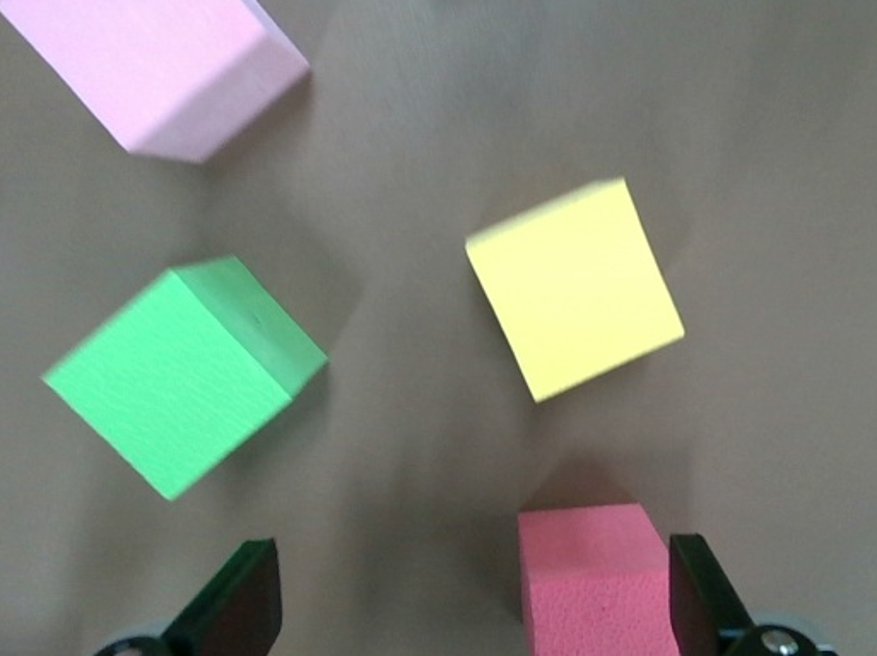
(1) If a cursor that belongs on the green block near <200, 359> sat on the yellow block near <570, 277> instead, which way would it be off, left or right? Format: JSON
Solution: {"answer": "right"}
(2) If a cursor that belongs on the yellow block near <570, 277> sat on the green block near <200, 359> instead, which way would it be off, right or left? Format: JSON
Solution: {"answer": "left"}
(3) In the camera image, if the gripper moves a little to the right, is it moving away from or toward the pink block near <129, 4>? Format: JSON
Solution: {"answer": "away from"}
